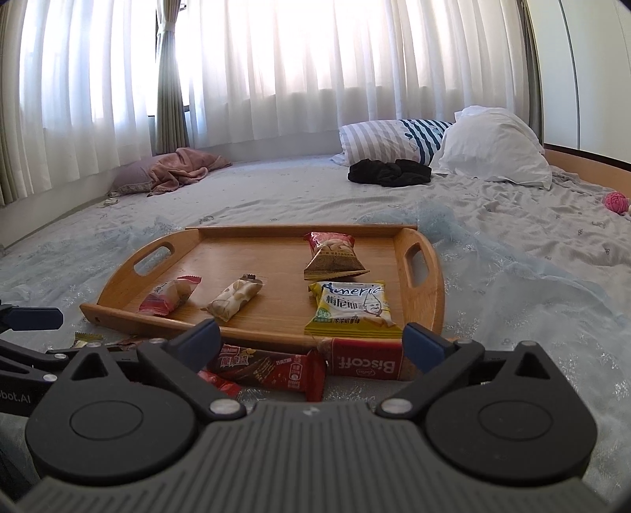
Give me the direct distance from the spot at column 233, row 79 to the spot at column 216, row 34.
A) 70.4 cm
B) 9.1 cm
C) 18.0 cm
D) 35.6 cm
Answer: D)
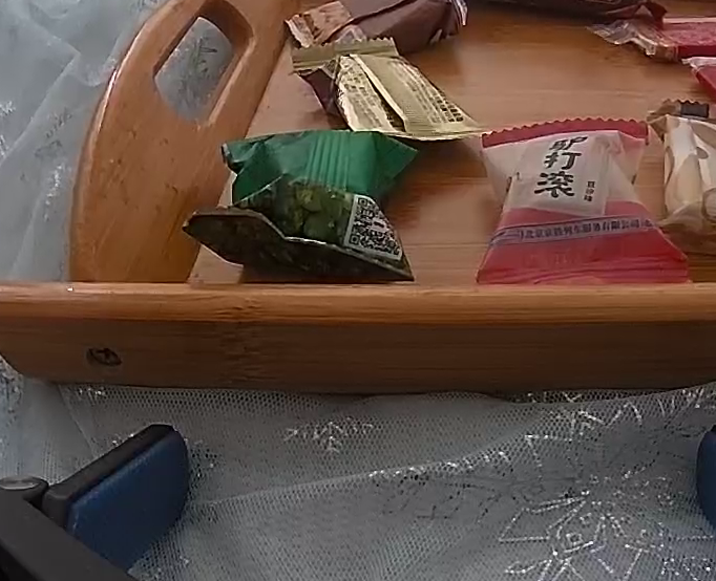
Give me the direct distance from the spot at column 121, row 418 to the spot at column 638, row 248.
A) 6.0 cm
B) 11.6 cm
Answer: B)
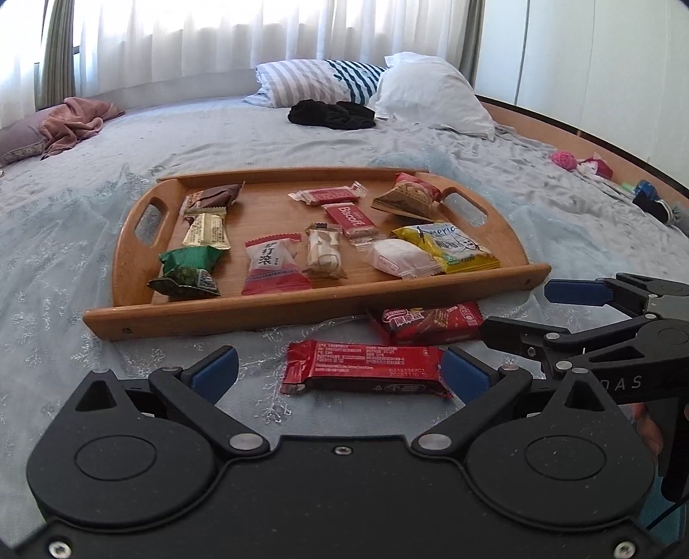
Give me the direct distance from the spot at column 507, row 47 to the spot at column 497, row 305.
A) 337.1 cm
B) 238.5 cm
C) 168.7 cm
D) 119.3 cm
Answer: C)
